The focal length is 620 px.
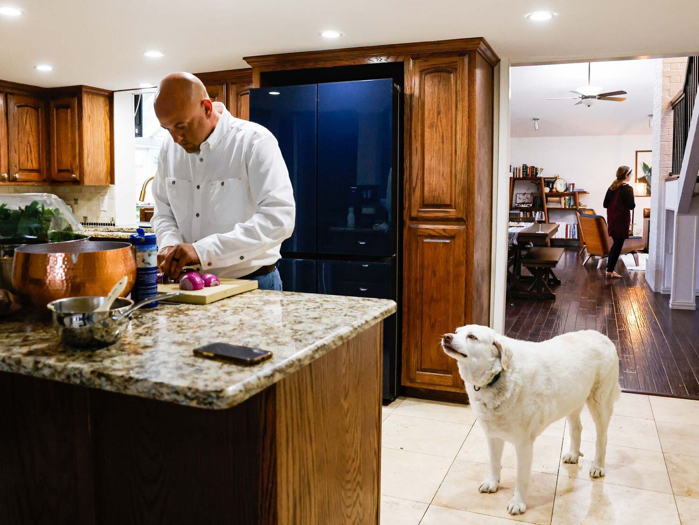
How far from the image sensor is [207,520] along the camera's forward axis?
1125mm

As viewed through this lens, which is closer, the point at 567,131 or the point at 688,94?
the point at 688,94

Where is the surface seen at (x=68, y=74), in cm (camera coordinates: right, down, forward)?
(-209, -139, 460)

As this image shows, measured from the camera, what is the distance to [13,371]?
3.44ft

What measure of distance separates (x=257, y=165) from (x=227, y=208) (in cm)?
21

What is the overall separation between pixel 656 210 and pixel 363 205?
210 inches

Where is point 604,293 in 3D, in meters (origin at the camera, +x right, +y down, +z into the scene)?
(2.99, 0.37, 7.25)

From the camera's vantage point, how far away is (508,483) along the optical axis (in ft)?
8.75

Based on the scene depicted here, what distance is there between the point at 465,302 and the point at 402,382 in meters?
0.65

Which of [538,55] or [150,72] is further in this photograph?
[150,72]

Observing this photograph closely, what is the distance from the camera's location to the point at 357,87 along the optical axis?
3547 millimetres

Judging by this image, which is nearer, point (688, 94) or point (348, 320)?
point (348, 320)

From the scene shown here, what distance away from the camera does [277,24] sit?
3239 millimetres

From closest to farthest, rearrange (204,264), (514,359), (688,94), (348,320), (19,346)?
(19,346) → (348,320) → (204,264) → (514,359) → (688,94)

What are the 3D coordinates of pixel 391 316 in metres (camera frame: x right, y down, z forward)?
(0.26, 0.33, 3.82)

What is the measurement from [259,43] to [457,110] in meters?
1.22

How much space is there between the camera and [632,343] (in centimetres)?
495

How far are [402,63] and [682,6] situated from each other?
1.58 meters

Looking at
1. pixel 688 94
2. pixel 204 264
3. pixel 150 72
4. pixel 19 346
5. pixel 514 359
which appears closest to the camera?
pixel 19 346

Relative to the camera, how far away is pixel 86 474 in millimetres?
1180

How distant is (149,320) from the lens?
138 cm

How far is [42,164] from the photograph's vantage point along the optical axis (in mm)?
5313

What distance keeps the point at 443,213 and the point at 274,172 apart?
1691mm
